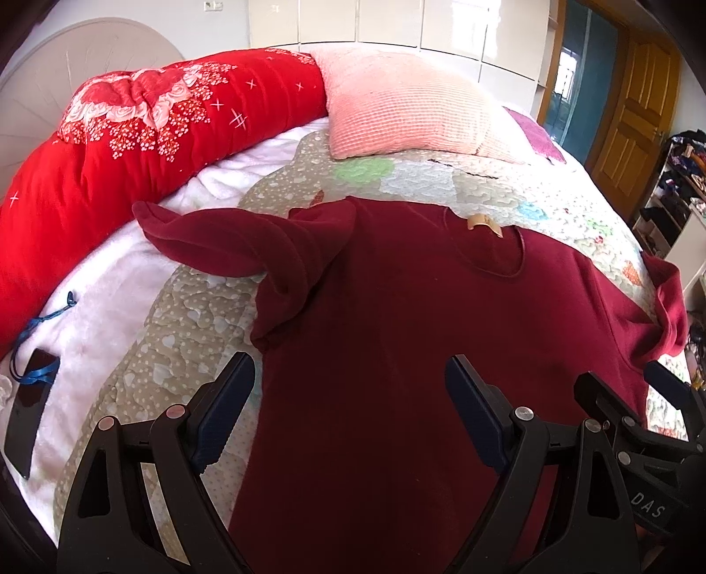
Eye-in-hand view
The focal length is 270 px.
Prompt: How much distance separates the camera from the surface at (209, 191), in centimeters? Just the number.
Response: 31.5

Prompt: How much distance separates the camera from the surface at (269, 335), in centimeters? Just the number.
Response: 17.3

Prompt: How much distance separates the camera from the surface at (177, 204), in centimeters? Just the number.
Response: 30.0

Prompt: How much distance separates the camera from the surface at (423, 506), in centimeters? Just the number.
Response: 11.0

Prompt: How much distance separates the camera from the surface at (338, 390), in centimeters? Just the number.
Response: 15.4

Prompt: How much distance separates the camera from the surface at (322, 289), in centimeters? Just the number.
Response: 19.0

